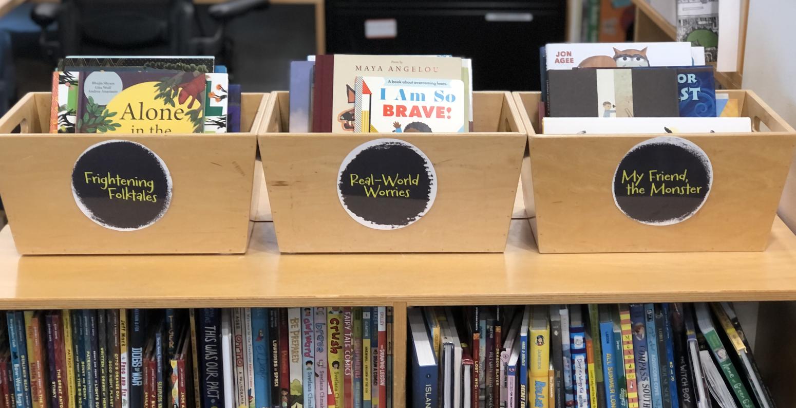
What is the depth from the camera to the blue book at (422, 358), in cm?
126.2
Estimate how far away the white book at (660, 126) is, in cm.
127.0
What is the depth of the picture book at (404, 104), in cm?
129.9
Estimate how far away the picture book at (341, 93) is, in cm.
135.1
